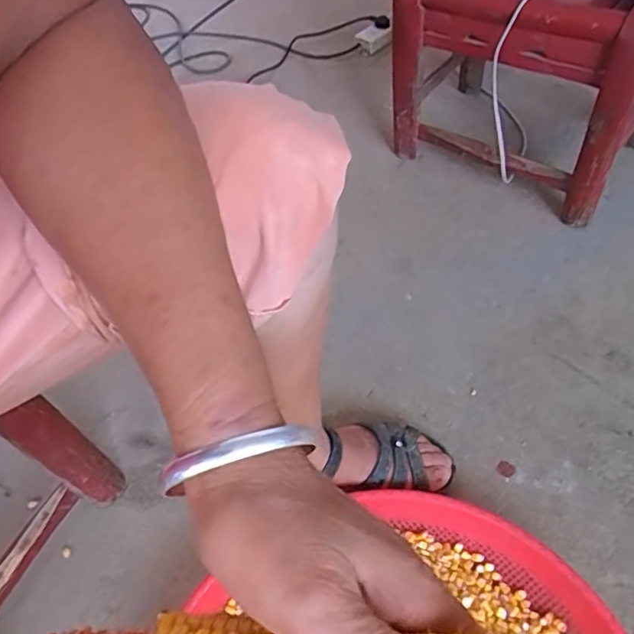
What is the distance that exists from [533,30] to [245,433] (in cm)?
79.4

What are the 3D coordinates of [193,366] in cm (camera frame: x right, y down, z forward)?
(-4.6, 1.9, 21.2)

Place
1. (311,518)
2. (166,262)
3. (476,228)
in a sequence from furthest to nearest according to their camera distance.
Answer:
(476,228) > (166,262) > (311,518)

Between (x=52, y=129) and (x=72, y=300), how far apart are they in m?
0.105

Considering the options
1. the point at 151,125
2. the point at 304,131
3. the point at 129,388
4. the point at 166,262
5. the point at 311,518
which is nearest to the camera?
the point at 311,518

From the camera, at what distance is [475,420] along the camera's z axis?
701mm

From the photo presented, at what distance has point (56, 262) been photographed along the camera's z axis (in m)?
0.310

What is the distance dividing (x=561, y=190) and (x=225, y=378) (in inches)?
32.89

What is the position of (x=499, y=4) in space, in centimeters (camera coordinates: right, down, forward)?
(25.6, -43.6, 76.8)

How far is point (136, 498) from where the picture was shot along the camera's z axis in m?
0.691

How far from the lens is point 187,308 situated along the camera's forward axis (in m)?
0.221

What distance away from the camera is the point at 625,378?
0.715 m

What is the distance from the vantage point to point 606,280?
2.711 feet

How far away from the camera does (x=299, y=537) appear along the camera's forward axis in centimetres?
17.9

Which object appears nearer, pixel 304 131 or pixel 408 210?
pixel 304 131

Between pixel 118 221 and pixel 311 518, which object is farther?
pixel 118 221

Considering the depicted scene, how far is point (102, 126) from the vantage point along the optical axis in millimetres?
238

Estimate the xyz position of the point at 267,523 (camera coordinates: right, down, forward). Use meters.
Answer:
(-0.016, 0.067, 0.181)

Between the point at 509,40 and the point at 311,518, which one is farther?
the point at 509,40

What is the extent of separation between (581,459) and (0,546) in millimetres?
714

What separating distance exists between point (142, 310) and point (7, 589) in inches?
21.18

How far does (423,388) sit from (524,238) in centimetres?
34.4

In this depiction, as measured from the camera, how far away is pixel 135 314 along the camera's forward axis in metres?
0.225
